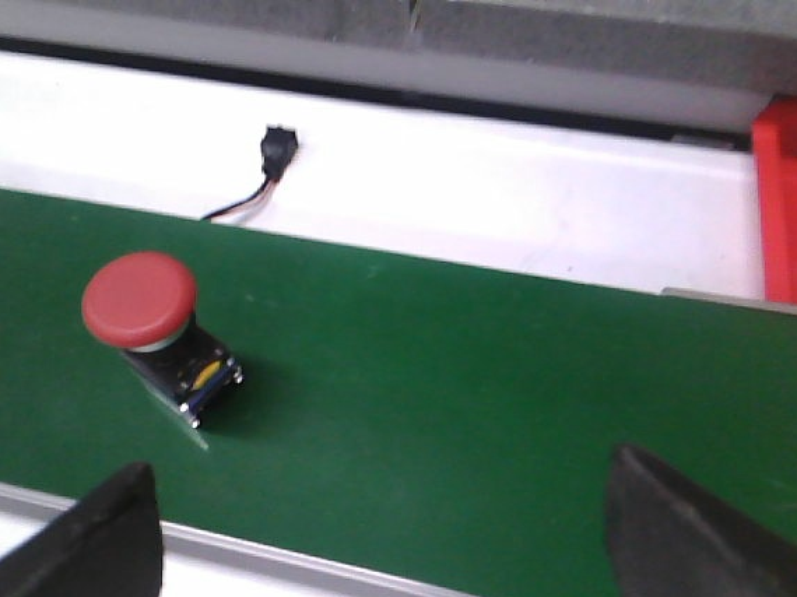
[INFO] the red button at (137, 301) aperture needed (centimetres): 3.5
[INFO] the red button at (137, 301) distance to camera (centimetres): 22.2
